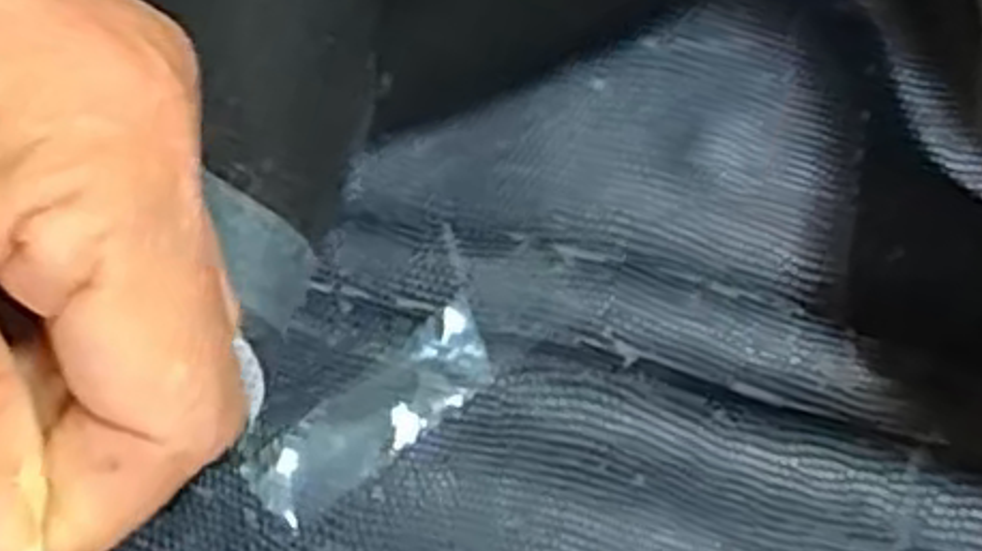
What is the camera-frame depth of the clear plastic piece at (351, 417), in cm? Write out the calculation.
Edges: (254, 500), (483, 341)
Physical size parallel to the image plane ≈ 5.0 cm
Size in pixels = √((483 - 254)² + (500 - 341)²) = 279 px
Focal length ≈ 1290 px
Depth = focal length × physical size / size in pixels = 1290 × 5.0 / 279 = 23.1 cm
